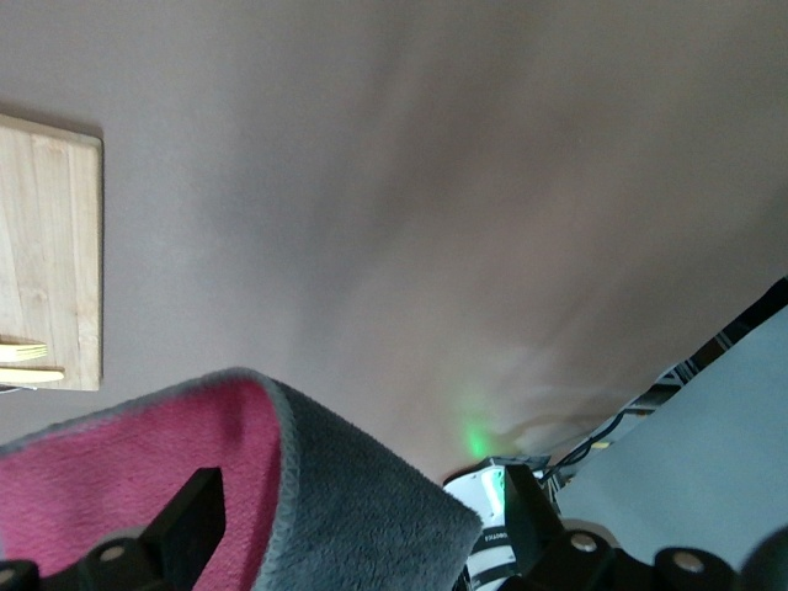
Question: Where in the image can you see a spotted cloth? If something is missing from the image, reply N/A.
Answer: N/A

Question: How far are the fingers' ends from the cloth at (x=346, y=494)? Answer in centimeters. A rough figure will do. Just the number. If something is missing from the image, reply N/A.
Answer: 1

